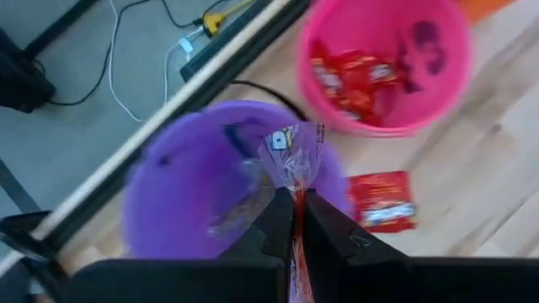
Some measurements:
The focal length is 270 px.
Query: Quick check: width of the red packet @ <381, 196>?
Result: approx. 2.7 inches
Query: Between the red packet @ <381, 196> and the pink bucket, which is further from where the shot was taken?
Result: the red packet
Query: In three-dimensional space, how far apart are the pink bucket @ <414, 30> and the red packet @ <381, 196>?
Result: approx. 7.3 inches
